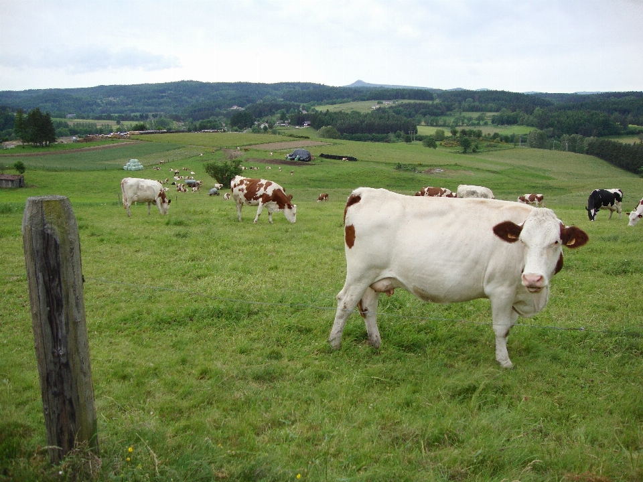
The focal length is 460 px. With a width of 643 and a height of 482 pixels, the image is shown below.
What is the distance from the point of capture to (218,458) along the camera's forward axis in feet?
13.5

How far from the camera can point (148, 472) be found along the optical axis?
3.79 metres

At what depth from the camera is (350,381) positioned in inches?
229

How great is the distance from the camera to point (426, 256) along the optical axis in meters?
6.37

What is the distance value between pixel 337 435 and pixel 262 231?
40.9ft

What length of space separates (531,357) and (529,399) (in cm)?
145

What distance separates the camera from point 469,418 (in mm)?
4977

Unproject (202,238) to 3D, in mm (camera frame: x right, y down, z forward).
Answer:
(-3729, -74, 14484)

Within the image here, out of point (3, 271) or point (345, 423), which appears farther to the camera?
point (3, 271)

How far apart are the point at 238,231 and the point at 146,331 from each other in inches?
364

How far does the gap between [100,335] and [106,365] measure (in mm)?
1214

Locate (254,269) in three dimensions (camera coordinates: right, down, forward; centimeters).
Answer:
(-159, 68, 1099)

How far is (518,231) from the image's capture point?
598 centimetres

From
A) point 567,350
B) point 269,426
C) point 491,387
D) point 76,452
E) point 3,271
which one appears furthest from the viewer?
point 3,271

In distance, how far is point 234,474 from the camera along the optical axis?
12.9 ft

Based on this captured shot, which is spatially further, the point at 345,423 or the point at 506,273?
the point at 506,273

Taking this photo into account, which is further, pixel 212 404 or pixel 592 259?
pixel 592 259

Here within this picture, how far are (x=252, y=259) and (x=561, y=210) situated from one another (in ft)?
77.7

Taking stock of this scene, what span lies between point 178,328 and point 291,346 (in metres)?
1.97

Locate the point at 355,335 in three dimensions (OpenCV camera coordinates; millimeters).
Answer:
(538, 1506, 7340)

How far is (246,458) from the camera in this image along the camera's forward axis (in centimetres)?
425

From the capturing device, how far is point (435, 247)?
20.9 ft

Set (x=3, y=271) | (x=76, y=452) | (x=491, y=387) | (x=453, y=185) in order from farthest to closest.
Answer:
(x=453, y=185), (x=3, y=271), (x=491, y=387), (x=76, y=452)
